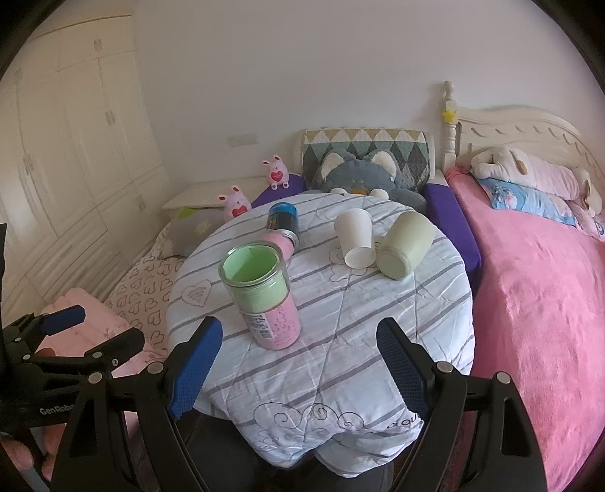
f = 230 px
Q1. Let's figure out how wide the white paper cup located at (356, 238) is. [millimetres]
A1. 57 mm

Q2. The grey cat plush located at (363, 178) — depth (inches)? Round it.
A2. 38 in

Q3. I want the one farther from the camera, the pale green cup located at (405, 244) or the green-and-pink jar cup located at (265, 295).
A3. the pale green cup

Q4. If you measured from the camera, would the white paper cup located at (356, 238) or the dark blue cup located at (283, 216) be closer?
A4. the white paper cup

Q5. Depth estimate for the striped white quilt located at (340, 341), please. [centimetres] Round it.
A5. 28 cm

